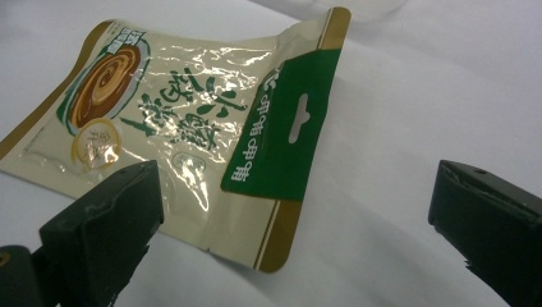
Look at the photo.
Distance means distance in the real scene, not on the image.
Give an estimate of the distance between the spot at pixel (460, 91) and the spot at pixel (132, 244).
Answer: Roughly 17.3 centimetres in a straight line.
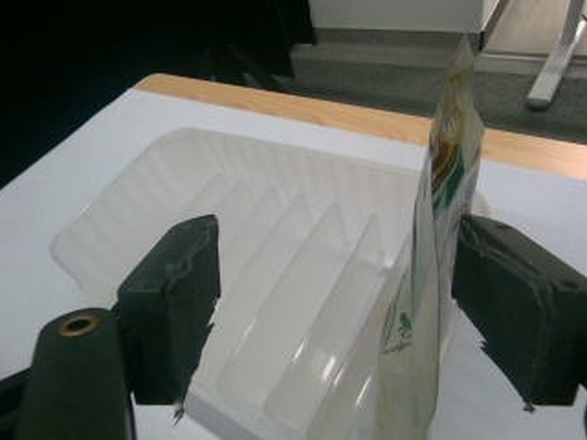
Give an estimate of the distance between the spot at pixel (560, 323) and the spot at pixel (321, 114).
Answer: Roughly 40.8 centimetres in a straight line.
